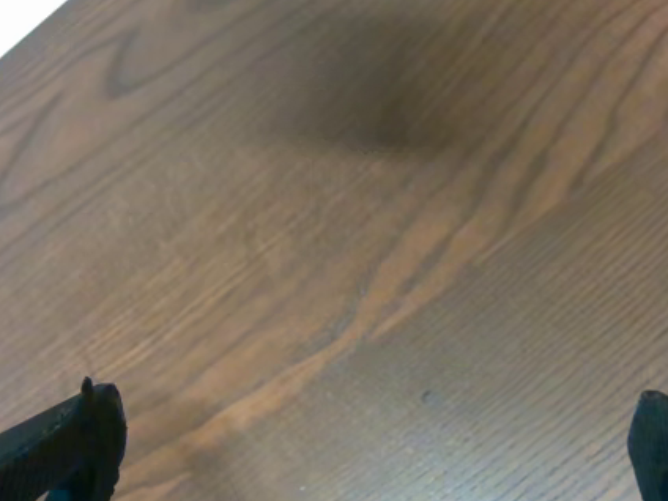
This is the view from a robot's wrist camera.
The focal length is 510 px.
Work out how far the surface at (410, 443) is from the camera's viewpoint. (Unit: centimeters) Approx. 28.6 cm.
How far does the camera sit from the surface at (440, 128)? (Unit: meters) Approx. 0.306 m.
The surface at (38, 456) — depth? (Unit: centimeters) Approx. 7.7 cm.
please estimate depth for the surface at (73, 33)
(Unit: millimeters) Approx. 403 mm.
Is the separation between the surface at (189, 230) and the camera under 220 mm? No.
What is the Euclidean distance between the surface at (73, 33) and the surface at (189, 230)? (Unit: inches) Approx. 7.6 in.
